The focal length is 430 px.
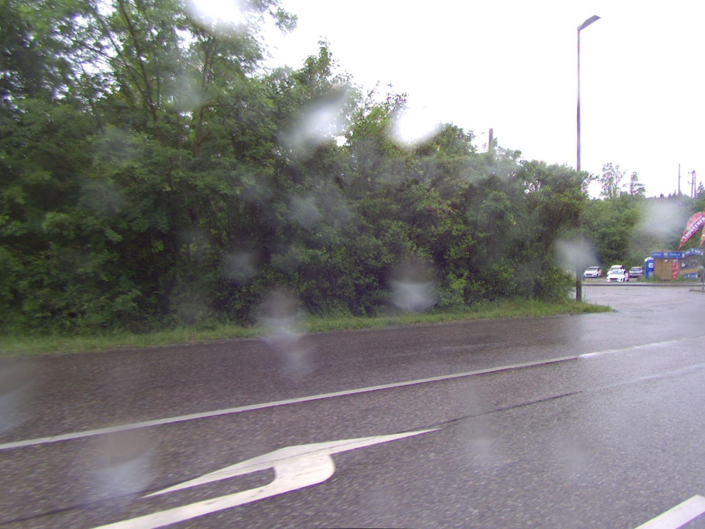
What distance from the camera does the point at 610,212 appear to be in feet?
224

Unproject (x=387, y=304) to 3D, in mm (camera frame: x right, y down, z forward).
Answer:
(1070, 1168, 13076)

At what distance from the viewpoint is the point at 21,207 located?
912 cm

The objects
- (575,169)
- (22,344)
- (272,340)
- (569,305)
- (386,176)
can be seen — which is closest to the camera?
(22,344)

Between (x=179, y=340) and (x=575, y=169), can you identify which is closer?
(x=179, y=340)

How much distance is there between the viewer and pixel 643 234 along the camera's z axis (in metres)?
62.3

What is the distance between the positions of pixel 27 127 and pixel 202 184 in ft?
10.4

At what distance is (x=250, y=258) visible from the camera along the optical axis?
11.6 m

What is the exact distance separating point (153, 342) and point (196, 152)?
404 cm

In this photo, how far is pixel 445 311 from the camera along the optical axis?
1170 cm

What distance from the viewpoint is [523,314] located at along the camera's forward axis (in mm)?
11661

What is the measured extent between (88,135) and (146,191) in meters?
1.64

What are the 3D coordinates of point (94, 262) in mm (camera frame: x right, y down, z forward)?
(-5174, -26, 8887)

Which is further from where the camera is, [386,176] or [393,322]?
[386,176]

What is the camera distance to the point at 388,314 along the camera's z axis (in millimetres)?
10716

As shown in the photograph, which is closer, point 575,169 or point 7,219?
point 7,219

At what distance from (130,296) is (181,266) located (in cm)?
132

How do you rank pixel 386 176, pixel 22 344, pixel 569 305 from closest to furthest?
pixel 22 344 < pixel 386 176 < pixel 569 305

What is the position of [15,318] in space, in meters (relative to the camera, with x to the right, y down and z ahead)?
(-6.32, 0.98, 8.35)

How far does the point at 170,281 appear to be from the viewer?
11.2 meters

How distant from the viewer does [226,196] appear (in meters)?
12.0

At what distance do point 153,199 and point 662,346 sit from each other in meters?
10.6

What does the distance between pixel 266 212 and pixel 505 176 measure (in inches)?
300
